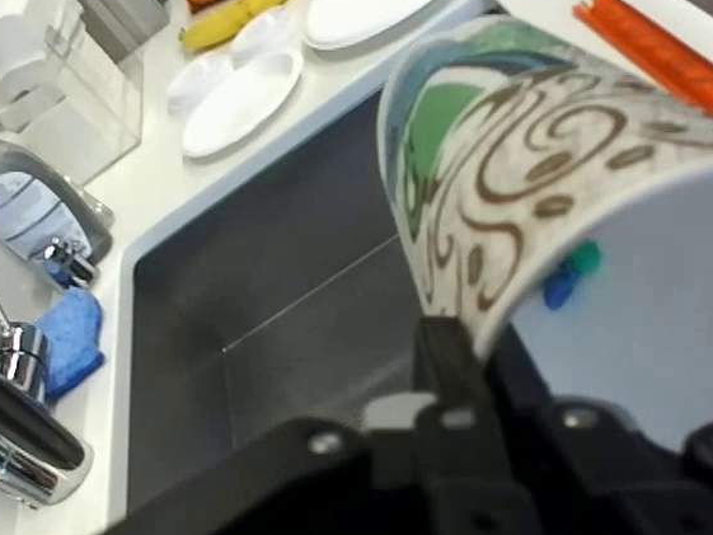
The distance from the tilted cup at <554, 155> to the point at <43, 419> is 56.4 centimetres.
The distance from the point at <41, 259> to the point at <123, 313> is 10.9 centimetres.
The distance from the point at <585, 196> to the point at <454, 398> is 3.8 centimetres.
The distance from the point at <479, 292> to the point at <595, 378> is 6.6 centimetres.
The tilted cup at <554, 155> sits 16.0 centimetres from the camera.
